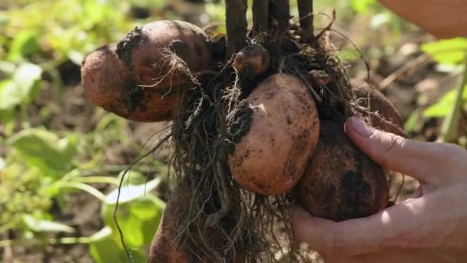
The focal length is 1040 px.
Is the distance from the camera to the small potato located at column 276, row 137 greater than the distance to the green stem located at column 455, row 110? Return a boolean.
false
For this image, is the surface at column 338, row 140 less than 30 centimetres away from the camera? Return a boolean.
false
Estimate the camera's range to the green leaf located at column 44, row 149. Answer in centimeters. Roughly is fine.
Along the camera's viewing axis, the green leaf located at column 44, row 149 is 87 centimetres out.
